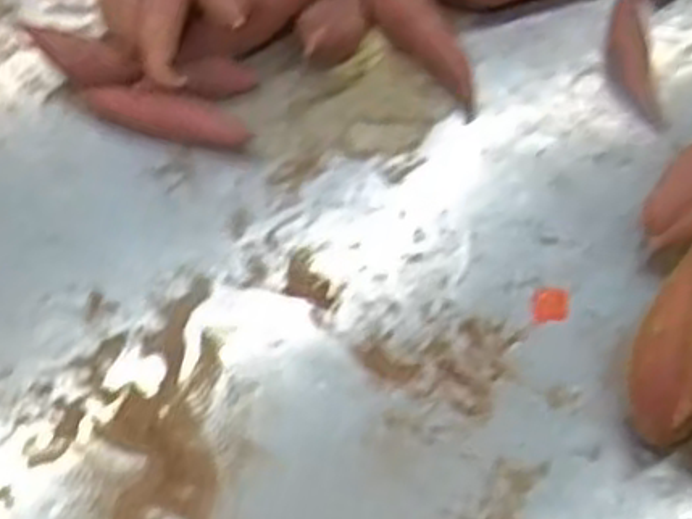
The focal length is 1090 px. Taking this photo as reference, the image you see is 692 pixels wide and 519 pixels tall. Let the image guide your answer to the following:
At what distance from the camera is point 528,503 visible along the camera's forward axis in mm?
633

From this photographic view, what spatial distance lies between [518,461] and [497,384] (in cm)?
5.2

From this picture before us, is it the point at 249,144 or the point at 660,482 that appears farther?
the point at 249,144

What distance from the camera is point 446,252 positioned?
717mm

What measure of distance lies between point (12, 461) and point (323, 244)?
0.238 meters

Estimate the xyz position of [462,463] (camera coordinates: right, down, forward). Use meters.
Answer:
(0.071, 0.124, 0.648)

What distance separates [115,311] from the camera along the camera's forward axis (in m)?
0.712

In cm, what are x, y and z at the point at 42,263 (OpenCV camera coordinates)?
(-19.9, 0.3, 72.9)

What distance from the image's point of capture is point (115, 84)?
2.566 ft

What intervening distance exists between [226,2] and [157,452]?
0.302 metres

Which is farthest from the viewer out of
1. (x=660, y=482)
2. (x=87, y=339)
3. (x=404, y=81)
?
(x=404, y=81)

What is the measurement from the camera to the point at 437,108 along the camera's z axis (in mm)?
772

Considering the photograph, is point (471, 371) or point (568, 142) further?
point (568, 142)

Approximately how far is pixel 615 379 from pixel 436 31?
0.272m

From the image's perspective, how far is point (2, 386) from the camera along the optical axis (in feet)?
2.260

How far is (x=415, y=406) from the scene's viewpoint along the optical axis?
0.668m

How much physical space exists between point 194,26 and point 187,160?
0.095 metres

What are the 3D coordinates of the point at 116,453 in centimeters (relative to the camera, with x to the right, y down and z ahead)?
(-13.9, 11.9, 66.7)

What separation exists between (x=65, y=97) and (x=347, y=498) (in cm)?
35.7

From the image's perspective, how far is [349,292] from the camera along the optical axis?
0.711 metres

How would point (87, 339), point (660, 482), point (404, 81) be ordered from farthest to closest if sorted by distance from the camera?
point (404, 81), point (87, 339), point (660, 482)

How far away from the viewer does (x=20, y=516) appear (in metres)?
0.650
